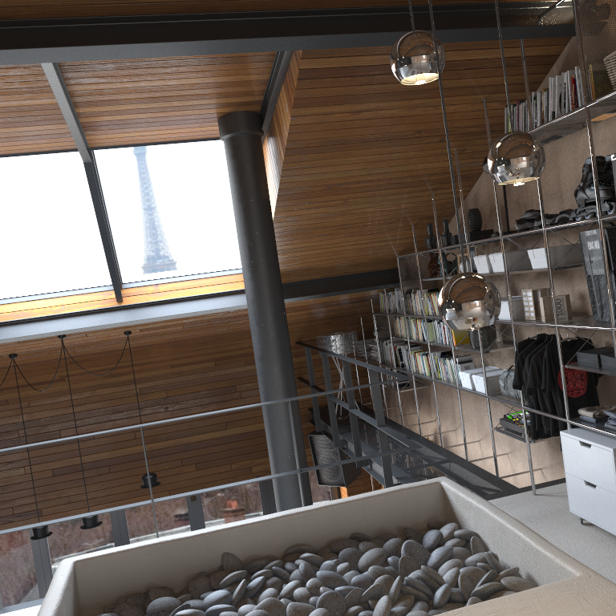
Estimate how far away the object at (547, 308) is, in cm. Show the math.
Opposite edges: (545, 296), (548, 323)
Real span ≈ 17.0 cm
Span in the image = √((548 - 545)² + (323 - 296)²) = 27 px
Focal length ≈ 710 px
Depth = focal length × real span / span in the image = 710 × 17.0 / 27 = 447.0 cm
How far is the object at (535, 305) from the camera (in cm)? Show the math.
Opposite edges: (542, 288), (542, 322)
Real span ≈ 22.7 cm
Span in the image = 322 - 288 = 34 px
Depth = focal length × real span / span in the image = 710 × 22.7 / 34 = 474.0 cm
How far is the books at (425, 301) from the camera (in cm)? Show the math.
Opposite edges: (426, 291), (427, 315)
Real span ≈ 22.2 cm
Span in the image = √((427 - 426)² + (315 - 291)²) = 24 px
Depth = focal length × real span / span in the image = 710 × 22.2 / 24 = 656.8 cm
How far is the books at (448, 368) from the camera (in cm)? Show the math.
Opposite edges: (447, 356), (447, 382)
Real span ≈ 23.0 cm
Span in the image = 382 - 356 = 26 px
Depth = focal length × real span / span in the image = 710 × 23.0 / 26 = 628.1 cm
